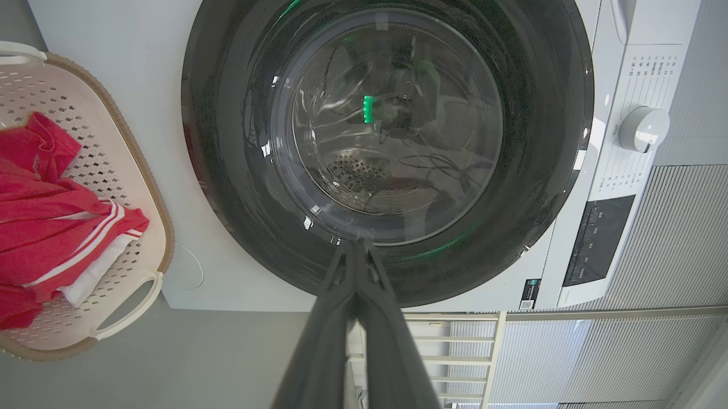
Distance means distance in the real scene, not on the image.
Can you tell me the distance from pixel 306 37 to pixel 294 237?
0.777 ft

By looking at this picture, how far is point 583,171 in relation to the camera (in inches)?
12.49

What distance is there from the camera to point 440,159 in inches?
13.53

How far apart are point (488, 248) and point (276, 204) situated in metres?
0.27

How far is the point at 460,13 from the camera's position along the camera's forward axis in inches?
10.41

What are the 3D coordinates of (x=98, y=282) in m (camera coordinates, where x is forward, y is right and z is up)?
(0.332, -0.329, -0.107)

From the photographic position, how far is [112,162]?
34.0 centimetres

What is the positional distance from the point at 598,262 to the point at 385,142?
0.34m

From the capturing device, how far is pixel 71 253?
0.27m

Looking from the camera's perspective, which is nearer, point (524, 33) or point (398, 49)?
point (524, 33)

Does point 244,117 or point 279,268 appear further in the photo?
point 279,268

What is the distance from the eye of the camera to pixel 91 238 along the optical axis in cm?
30.0

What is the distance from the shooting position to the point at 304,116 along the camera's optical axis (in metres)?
0.35

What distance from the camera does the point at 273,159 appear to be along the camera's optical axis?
347mm

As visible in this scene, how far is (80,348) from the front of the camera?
0.26 m

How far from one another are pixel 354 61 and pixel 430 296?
12.36 inches

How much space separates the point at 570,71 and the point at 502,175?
0.12 metres

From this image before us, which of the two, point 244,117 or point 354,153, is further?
point 354,153

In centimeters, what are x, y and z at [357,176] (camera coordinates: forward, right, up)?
(37.5, -0.8, 2.7)

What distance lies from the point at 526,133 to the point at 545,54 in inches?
3.04

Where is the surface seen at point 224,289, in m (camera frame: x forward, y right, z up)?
(0.464, -0.234, -0.156)
